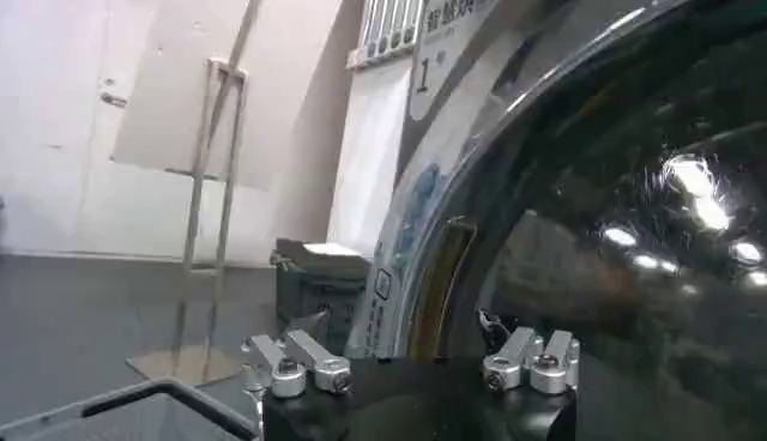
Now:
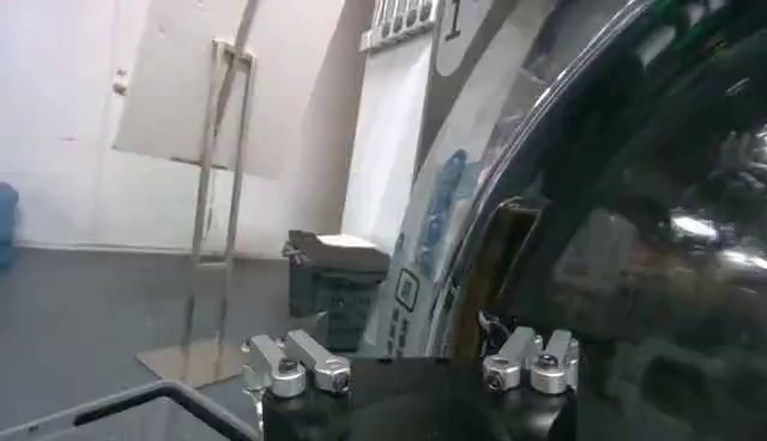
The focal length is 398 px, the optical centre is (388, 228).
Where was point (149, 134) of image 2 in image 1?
[145, 147]
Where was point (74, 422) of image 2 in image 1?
[82, 414]
